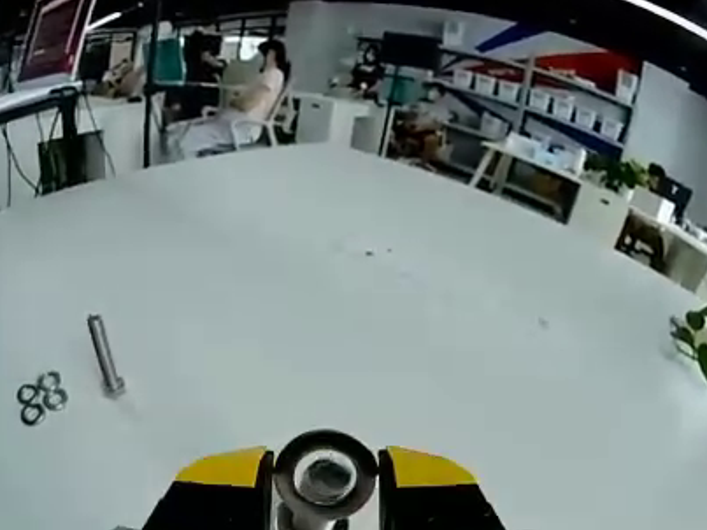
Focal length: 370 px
extra depth of point (560, 230) over point (335, 288) (millimeters): 398
lens-to-point (564, 123) distance (millimeters): 4119
camera-to-point (323, 511) distance (millimeters): 90
sensor-to-point (409, 446) distance (millimeters): 215
viewer distance to point (121, 148) (millimeters): 1792
point (486, 220) depth value (millimeters): 688
